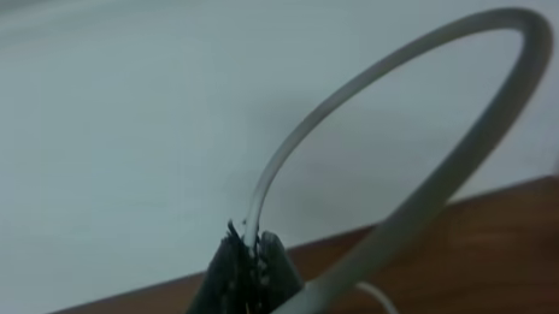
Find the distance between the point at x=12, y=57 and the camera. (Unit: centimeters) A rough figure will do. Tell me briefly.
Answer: I'd estimate 27 cm.
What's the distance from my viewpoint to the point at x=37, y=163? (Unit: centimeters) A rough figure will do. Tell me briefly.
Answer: It's roughly 33 cm from the lens.
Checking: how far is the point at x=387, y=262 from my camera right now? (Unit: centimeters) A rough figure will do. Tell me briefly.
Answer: It's 50 cm away.
